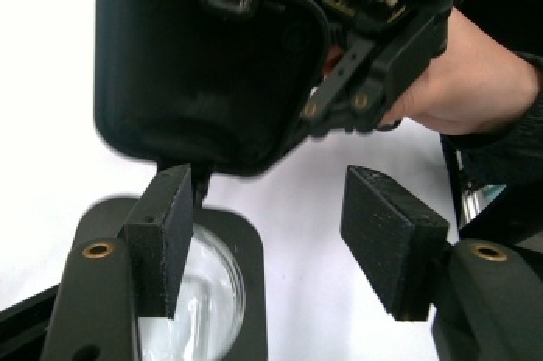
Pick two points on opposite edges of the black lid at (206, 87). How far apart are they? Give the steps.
Real span: about 7.3 cm
Opposite edges: (95, 87), (310, 87)
Apparent span = 310 - 95 = 215 px
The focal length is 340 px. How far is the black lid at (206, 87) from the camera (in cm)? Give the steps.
Depth = focal length * real span / apparent span = 340 * 7.3 / 215 = 11.5 cm
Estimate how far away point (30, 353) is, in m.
0.062
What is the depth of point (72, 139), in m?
0.238
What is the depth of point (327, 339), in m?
0.214
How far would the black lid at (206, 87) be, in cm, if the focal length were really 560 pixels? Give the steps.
Depth = focal length * real span / apparent span = 560 * 7.3 / 215 = 19.0 cm
